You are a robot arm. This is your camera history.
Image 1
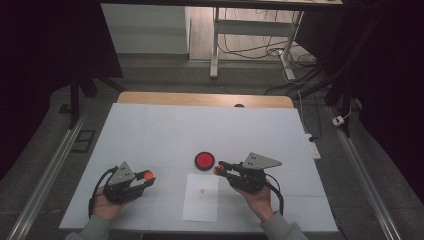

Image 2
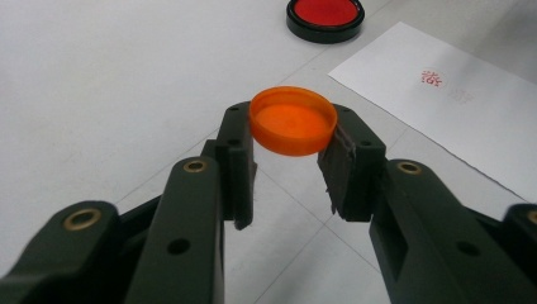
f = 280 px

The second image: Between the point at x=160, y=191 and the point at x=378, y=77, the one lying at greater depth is the point at x=378, y=77.
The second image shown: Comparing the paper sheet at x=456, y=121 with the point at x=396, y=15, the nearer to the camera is the paper sheet at x=456, y=121.
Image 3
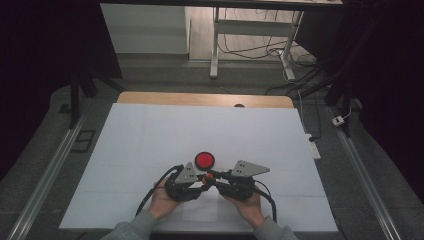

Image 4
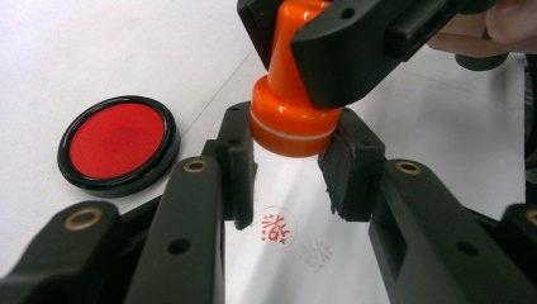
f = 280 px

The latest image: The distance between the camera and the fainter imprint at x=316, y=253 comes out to 140 mm.
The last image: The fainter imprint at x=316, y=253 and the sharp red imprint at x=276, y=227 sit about 24 mm from each other.
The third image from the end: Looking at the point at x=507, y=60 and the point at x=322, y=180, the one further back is the point at x=507, y=60.
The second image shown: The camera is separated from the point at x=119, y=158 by 172 mm.
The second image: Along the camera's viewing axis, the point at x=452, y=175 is 165 mm out.
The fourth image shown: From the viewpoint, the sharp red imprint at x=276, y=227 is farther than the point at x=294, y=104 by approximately 70 mm.
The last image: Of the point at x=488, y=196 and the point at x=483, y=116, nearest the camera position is the point at x=488, y=196.
